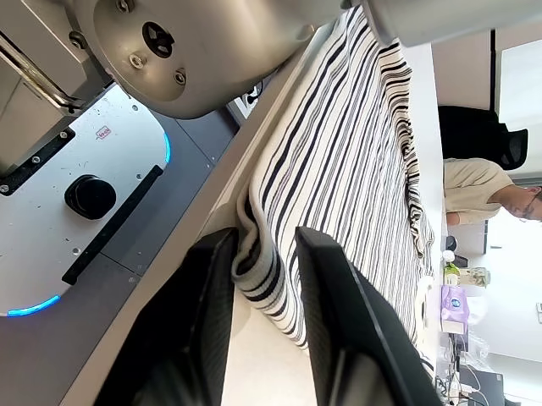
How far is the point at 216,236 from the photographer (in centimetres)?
8.7

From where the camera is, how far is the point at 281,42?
12.1 cm

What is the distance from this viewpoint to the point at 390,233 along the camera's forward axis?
0.273 m

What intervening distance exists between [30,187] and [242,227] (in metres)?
0.689

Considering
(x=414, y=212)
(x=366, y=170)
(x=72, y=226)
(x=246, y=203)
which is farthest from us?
(x=72, y=226)

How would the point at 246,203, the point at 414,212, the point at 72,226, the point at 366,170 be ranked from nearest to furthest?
the point at 246,203, the point at 366,170, the point at 414,212, the point at 72,226

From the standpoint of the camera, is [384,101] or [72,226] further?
[72,226]

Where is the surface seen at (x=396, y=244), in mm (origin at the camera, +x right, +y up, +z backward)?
(145, -30, -295)

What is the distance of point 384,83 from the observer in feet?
0.885

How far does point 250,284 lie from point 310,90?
11.5cm

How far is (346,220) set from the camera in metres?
0.179

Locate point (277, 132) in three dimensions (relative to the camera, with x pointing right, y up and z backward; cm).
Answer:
(0.3, 4.0, -12.0)

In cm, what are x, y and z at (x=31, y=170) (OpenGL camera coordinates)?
(-52.6, 10.6, -56.4)

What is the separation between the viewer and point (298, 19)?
117 mm

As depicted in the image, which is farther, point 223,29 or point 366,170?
point 366,170

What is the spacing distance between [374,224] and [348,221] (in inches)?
2.48

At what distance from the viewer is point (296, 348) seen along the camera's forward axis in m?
0.142

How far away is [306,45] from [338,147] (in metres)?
0.062

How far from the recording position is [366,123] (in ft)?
0.719

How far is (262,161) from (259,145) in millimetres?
10

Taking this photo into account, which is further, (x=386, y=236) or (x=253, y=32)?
(x=386, y=236)

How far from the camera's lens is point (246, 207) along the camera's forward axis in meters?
0.100

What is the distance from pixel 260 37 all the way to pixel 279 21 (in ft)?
0.036
